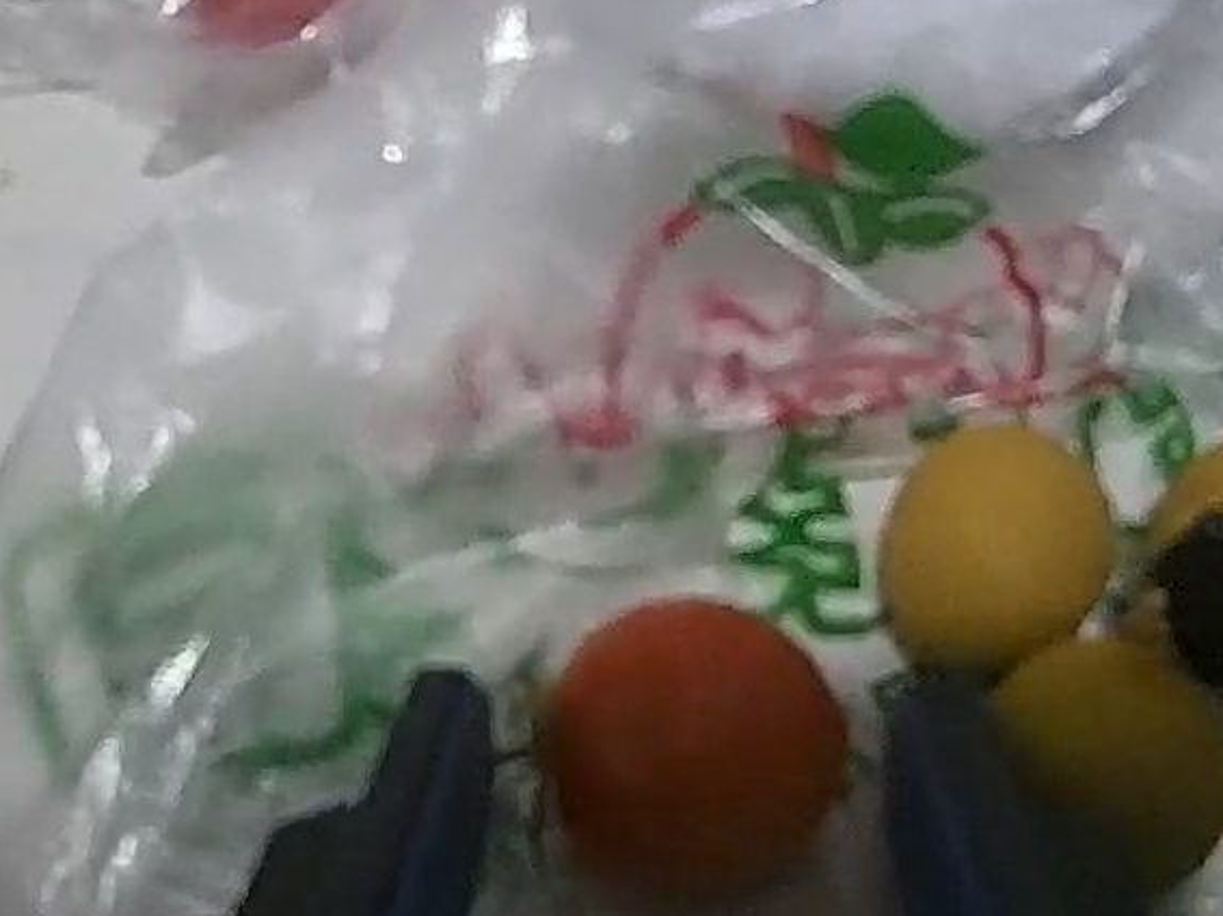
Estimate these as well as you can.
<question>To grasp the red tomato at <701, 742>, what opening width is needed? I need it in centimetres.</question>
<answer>around 2.8 cm</answer>
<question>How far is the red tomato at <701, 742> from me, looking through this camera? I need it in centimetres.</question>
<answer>around 11.0 cm</answer>
